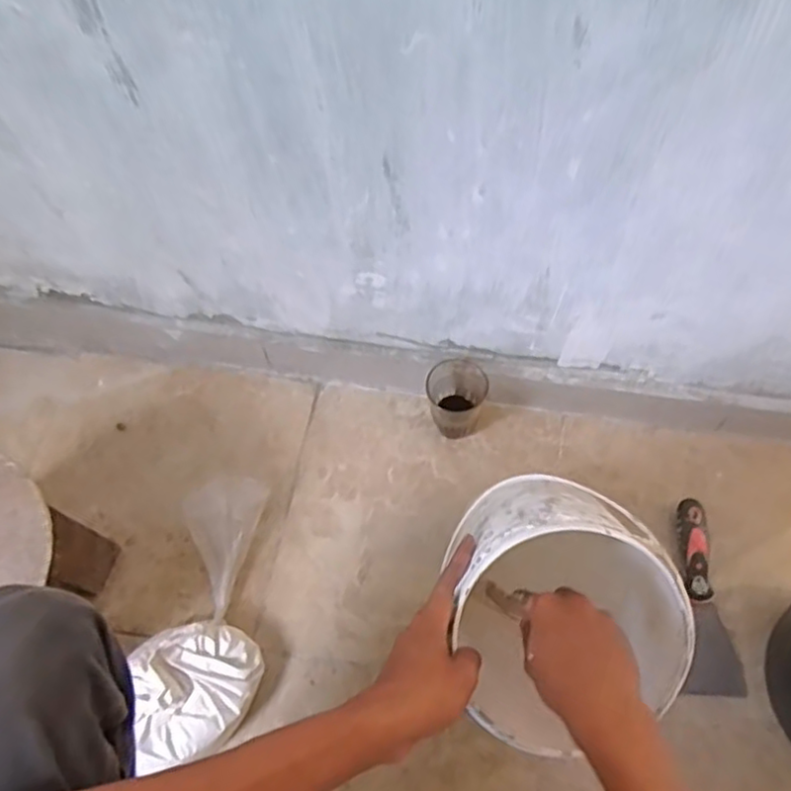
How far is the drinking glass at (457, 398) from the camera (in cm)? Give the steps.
Edges: (457, 358), (457, 438)
Actual size ≈ 9.1 cm
Size in pixels = 438 - 358 = 80 px
Focal length ≈ 660 px
Depth = focal length × actual size / size in pixels = 660 × 9.1 / 80 = 75.1 cm
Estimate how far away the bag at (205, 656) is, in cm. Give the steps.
Edges: (203, 484), (194, 761)
Actual size ≈ 27.8 cm
Size in pixels = √((203 - 194)² + (761 - 484)²) = 277 px
Depth = focal length × actual size / size in pixels = 660 × 27.8 / 277 = 66.2 cm
